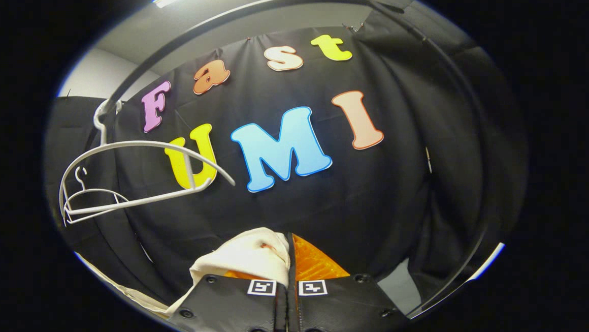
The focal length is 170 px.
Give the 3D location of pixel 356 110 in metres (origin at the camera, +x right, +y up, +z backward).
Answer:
(0.270, 0.273, -0.632)

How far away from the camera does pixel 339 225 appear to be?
651 millimetres

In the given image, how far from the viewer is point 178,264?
0.568 metres

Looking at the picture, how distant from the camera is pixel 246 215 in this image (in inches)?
24.51

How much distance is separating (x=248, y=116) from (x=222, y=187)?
359 mm

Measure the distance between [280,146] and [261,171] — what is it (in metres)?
0.133

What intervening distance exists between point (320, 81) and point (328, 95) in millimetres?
98

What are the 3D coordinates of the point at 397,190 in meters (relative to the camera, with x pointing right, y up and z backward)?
(0.496, -0.134, -0.657)

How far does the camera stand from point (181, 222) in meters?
0.591

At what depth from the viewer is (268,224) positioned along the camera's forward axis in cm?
62.5

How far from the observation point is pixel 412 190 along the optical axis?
2.100 feet

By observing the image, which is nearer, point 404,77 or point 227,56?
point 404,77

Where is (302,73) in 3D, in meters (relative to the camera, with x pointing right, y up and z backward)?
(0.043, 0.497, -0.661)

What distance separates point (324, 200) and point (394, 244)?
23.35 inches

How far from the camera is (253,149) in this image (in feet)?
2.061

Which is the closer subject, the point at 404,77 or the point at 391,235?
the point at 404,77

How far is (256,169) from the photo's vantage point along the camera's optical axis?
24.61 inches

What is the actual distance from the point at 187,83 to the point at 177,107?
0.557 feet

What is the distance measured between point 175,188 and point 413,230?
4.300ft

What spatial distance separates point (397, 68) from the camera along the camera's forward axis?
21.36 inches
